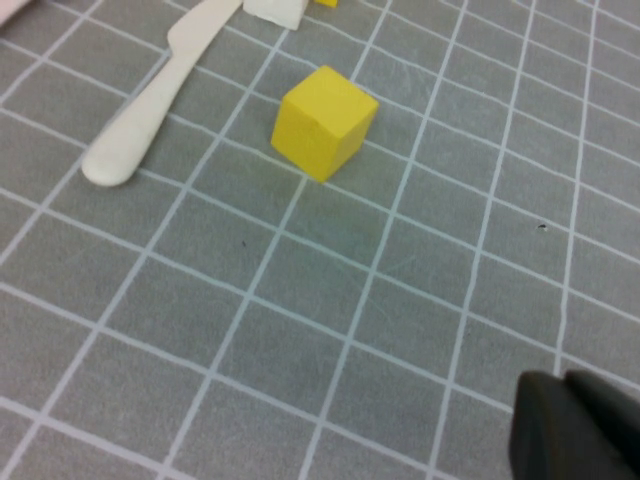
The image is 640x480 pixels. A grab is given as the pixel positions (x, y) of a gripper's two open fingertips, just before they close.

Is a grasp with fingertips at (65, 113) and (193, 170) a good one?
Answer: Yes

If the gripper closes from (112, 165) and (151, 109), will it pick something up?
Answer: No

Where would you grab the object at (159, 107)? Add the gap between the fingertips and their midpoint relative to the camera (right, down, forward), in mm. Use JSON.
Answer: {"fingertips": [[65, 107], [200, 164]], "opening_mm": 69, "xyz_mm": [-89, -57, 294]}

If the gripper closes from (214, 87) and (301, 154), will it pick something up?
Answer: No

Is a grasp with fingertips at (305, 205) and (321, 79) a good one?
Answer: Yes

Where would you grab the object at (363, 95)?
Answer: [[276, 105], [363, 171]]

